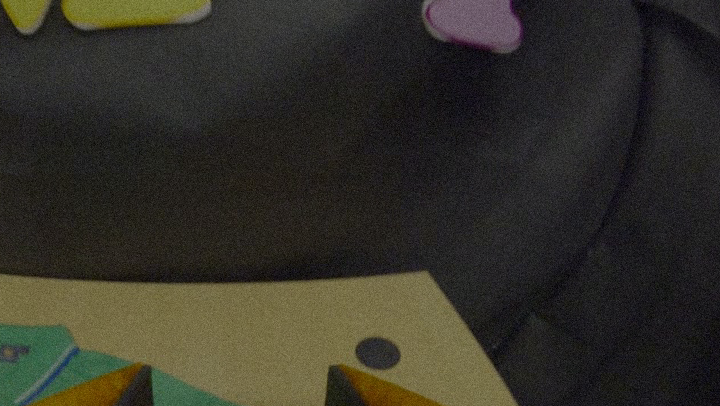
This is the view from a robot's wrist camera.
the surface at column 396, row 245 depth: 49.8 centimeters
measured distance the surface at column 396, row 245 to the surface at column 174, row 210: 29.3 centimeters
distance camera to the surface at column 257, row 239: 42.0 centimeters
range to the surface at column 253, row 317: 39.5 centimeters
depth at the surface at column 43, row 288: 32.2 centimeters
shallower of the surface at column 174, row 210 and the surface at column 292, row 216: The surface at column 174, row 210
